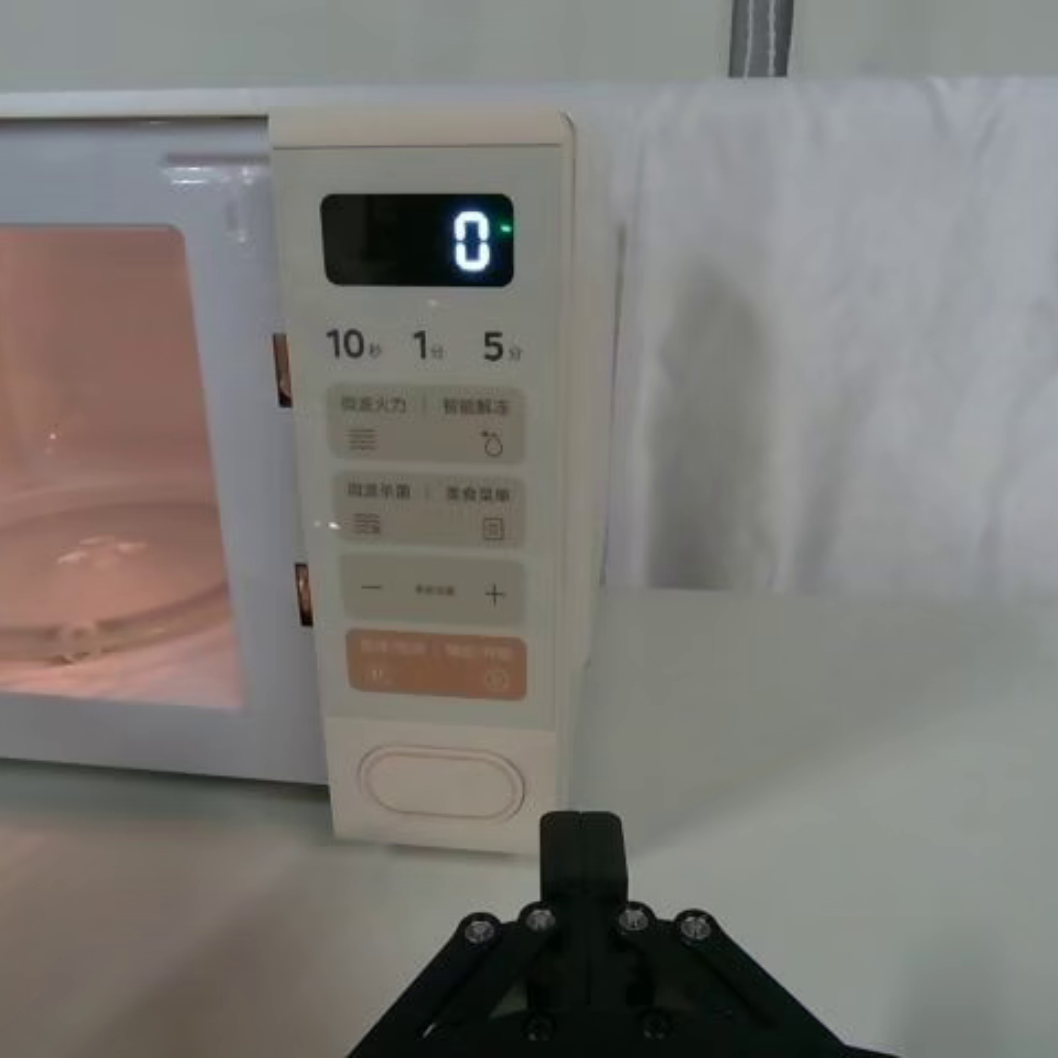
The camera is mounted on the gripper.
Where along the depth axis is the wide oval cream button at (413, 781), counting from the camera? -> 0.298 meters
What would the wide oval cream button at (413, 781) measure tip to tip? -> 0.057 meters
